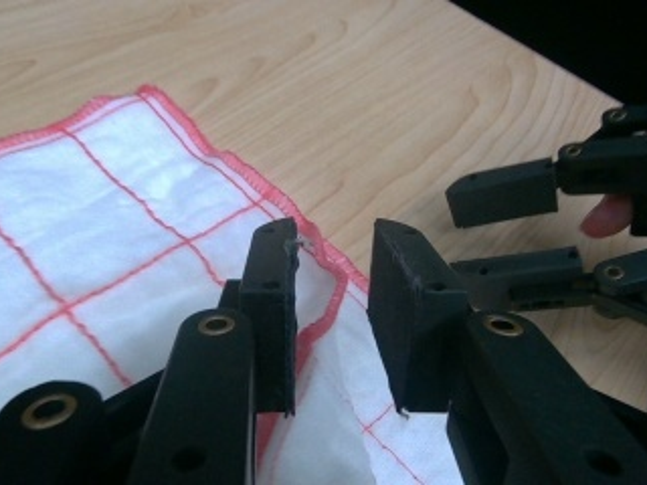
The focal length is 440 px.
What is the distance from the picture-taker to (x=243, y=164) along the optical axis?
186 millimetres

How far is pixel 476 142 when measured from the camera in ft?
0.85

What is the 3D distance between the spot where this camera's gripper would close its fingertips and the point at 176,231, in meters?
0.07

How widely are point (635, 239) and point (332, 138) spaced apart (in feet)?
0.55

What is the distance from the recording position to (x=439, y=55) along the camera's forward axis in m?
0.31

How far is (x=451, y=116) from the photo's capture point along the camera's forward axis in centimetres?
26.8

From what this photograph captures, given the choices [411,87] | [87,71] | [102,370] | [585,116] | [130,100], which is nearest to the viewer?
[102,370]

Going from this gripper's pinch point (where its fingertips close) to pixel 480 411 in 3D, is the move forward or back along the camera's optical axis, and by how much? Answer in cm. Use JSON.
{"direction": "back", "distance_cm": 4.5}

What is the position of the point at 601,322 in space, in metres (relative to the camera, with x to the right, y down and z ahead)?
(0.124, 0.036, 0.204)

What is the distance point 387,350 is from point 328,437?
5.5cm

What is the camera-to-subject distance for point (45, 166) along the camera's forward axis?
16.4 centimetres

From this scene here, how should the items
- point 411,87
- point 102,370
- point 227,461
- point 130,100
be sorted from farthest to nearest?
point 411,87
point 130,100
point 102,370
point 227,461

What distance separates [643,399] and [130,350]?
199 mm

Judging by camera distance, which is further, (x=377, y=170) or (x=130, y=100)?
(x=377, y=170)

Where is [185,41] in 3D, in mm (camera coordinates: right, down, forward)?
(-81, -118, 251)

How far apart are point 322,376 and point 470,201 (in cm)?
9.5

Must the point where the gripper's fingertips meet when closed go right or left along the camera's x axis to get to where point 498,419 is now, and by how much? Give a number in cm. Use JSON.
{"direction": "right", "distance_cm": 2.2}

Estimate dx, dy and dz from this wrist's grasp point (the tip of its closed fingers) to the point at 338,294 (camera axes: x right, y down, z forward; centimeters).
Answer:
(0.4, 1.3, 6.2)

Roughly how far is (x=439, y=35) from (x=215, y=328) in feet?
1.03

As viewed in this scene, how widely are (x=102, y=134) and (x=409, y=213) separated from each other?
0.14m

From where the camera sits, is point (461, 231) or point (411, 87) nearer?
point (461, 231)

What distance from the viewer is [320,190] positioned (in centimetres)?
20.9

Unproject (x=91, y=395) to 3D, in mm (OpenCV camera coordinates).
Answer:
(-32, 21, 59)

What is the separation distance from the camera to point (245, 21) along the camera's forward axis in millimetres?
276

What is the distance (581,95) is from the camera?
0.32m

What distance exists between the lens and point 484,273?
0.517 ft
